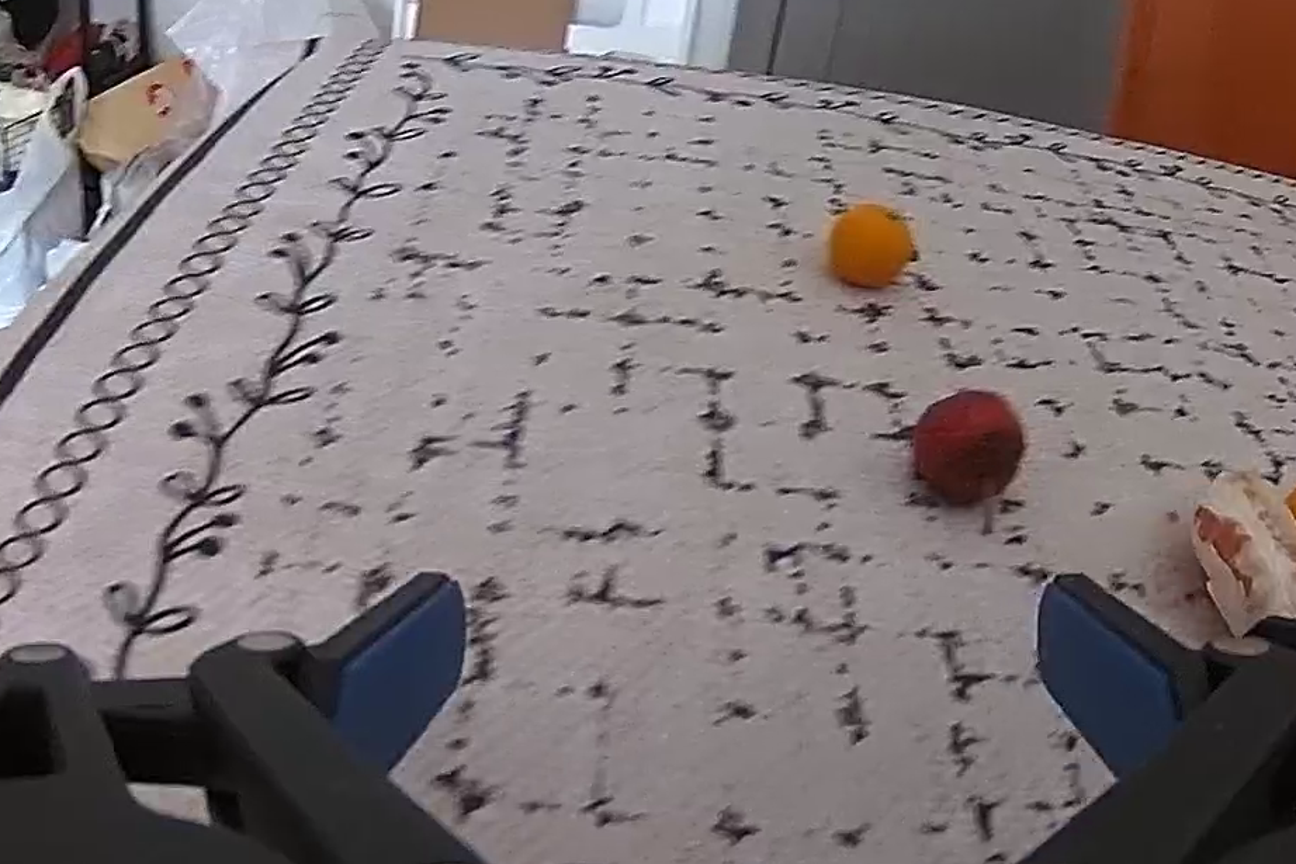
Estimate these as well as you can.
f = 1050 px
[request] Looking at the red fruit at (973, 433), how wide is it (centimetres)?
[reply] About 2.6 cm.
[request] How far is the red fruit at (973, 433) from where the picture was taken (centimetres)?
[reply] It's about 22.2 cm away.
